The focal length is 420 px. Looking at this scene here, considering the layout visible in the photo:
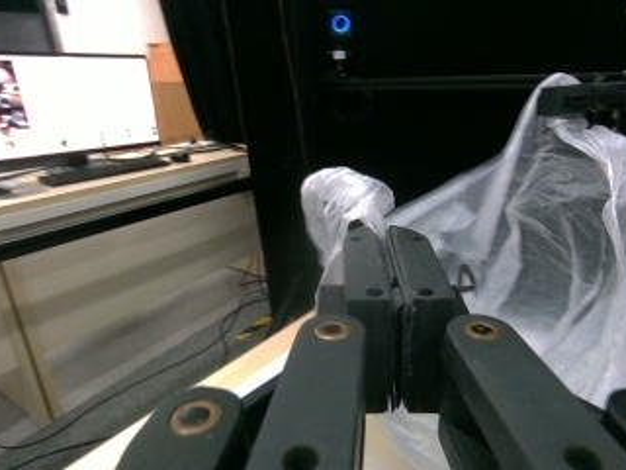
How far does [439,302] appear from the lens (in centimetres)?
7.9

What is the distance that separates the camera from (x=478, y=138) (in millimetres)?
1303

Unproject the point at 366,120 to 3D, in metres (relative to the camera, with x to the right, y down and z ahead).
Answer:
(0.199, -0.417, 1.532)

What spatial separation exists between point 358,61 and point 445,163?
0.475 metres

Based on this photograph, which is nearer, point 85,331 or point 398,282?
point 398,282

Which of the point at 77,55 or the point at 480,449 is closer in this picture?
the point at 480,449

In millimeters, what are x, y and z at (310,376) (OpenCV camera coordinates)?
(0, 20, 61)

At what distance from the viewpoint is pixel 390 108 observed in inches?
57.47

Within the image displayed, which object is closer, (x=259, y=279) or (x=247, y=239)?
(x=247, y=239)

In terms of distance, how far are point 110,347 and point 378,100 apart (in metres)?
1.459

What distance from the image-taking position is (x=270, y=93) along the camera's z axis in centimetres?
142.3

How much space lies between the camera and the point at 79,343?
5.946 feet

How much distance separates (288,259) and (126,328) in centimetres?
84.1

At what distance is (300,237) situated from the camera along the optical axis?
1.682 m

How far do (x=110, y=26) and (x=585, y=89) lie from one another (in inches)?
111.88

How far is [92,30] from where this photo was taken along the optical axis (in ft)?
8.107

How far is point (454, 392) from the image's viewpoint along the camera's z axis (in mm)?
70
